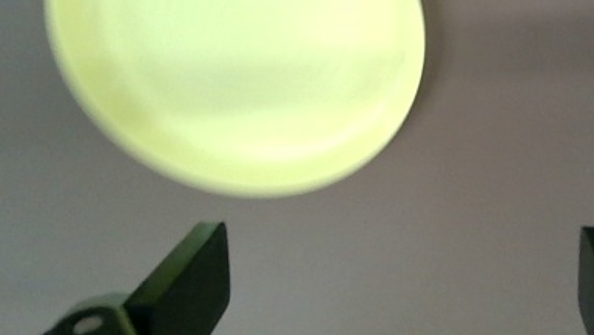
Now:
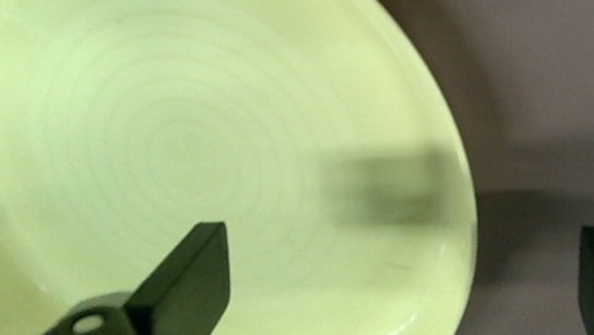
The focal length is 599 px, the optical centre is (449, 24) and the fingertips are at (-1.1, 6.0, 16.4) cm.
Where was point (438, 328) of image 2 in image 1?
[397, 114]
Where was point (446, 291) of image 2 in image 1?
[402, 93]
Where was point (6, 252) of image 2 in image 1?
[123, 84]
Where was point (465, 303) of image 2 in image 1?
[413, 99]
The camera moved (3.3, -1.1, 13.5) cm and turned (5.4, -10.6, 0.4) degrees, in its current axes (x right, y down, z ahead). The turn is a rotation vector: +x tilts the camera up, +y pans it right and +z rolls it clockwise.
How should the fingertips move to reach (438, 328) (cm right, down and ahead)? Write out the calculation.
In image 1: (397, 114)
Lens distortion: small
Without the rotation = (397, 114) rotated by (-5.4, 10.6, -0.4) degrees = (509, 173)
Disparity in y = 173 − 328 = -155 px
Pixels from centre = 173 − 24 = 149 px
Depth = (focal length × move down − pixels from centre × move ahead) ÷ disparity = (599 × (-1.1) − 149 × 13.5) ÷ (-155) = (-658.9 − 2011.5) ÷ (-155) = -2670.4 ÷ (-155) = 17.2 cm
Right of the camera = (x − centre x) × depth ÷ focal length = (438 − 449) × 17.2 ÷ 599 = -0.3 cm
Down from the camera = (y − centre y) × depth ÷ focal length = (328 − 24) × 17.2 ÷ 599 = 8.7 cm
Offset = (right, down, depth) − fingertips = (-0.3, 8.7, 17.2) − (-1.1, 6.0, 16.4) = (0.8, 2.7, 0.8) cm
Between the fingers? no
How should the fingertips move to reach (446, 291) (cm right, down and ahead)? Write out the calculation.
In image 1: (402, 93)
Lens distortion: small
Without the rotation = (402, 93) rotated by (-5.4, 10.6, -0.4) degrees = (514, 151)
Disparity in y = 151 − 291 = -140 px
Pixels from centre = 151 − 24 = 127 px
Depth = (focal length × move down − pixels from centre × move ahead) ÷ disparity = (599 × (-1.1) − 127 × 13.5) ÷ (-140) = (-658.9 − 1714.5) ÷ (-140) = -2373.4 ÷ (-140) = 17.0 cm
Right of the camera = (x − centre x) × depth ÷ focal length = (446 − 449) × 17.0 ÷ 599 = -0.1 cm
Down from the camera = (y − centre y) × depth ÷ focal length = (291 − 24) × 17.0 ÷ 599 = 7.6 cm
Offset = (right, down, depth) − fingertips = (-0.1, 7.6, 17.0) − (-1.1, 6.0, 16.4) = (1.0, 1.6, 0.6) cm
Between the fingers? maybe
